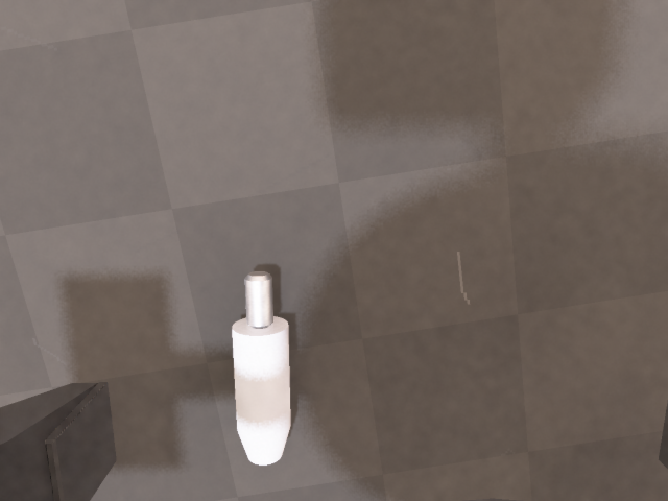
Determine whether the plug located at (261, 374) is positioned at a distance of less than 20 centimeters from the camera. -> Yes.
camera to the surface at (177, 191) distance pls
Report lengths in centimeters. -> 10.4
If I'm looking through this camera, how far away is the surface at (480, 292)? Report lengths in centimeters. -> 11.1
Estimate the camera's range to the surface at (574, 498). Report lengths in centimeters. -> 12.4
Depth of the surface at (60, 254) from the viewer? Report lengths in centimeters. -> 10.6
